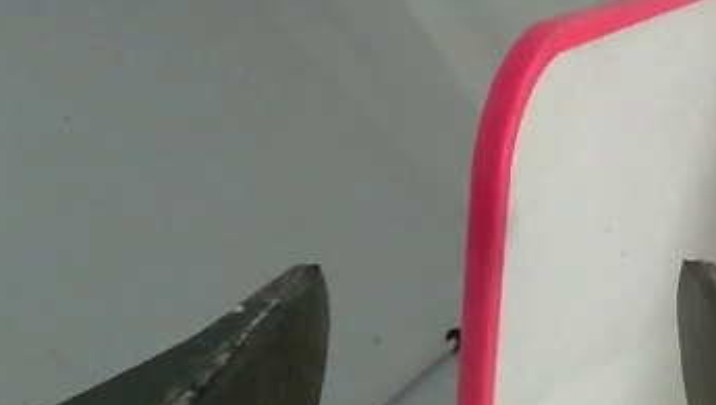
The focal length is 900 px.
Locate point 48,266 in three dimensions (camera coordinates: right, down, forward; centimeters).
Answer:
(-11.0, 2.3, 34.8)

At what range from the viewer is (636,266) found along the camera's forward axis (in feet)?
0.807

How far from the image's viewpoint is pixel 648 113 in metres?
0.222

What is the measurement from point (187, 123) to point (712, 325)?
343 mm

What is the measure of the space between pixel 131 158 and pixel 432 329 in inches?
6.35

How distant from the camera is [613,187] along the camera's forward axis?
0.691 ft

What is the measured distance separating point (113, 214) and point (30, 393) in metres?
0.084

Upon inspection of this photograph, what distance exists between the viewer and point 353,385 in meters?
0.395

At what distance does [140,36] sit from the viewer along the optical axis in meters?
0.449

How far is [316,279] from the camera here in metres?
0.145

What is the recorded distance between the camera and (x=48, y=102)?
0.393 m

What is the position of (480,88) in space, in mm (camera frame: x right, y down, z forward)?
(87, -80, 615)

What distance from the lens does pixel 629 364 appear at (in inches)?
10.38

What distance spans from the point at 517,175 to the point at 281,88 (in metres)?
0.339

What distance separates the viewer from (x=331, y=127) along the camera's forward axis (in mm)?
492

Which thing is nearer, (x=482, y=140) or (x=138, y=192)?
(x=482, y=140)

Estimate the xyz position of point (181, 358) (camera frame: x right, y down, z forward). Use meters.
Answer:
(-0.019, 0.017, 0.105)

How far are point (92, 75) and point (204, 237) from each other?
0.089 meters

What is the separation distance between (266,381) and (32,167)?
0.922 ft
